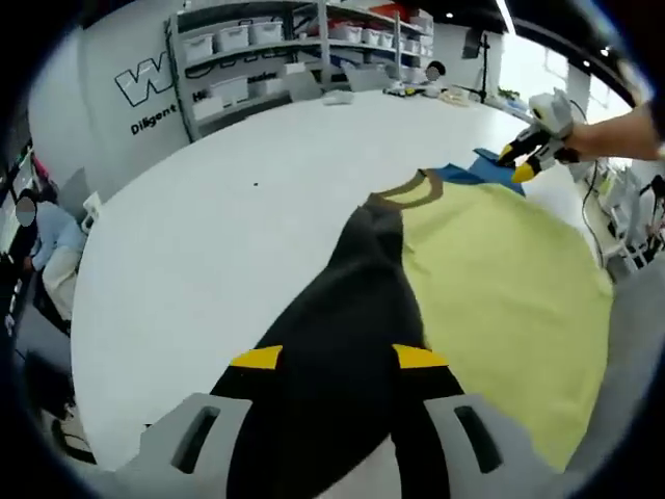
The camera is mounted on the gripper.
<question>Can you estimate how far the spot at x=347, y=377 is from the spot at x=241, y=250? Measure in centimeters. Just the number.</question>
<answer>18.3</answer>
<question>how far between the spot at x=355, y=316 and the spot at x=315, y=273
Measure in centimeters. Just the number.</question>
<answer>6.6</answer>
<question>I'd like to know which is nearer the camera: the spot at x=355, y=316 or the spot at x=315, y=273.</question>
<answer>spot at x=355, y=316</answer>
